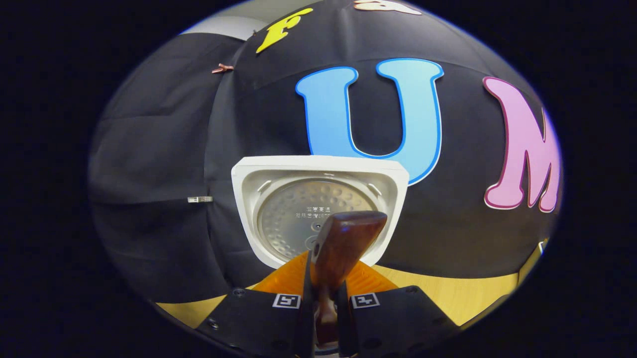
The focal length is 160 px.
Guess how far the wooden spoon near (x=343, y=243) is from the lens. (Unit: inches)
Roughly 2.5 in from the viewpoint.
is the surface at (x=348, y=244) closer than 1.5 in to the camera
no
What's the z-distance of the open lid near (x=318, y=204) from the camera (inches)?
Around 7.8 in.
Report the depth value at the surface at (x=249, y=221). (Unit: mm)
The surface at (x=249, y=221) sits about 206 mm away.
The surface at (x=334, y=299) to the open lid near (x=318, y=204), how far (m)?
Close to 0.136 m.
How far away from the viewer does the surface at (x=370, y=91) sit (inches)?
Its depth is about 9.5 in.
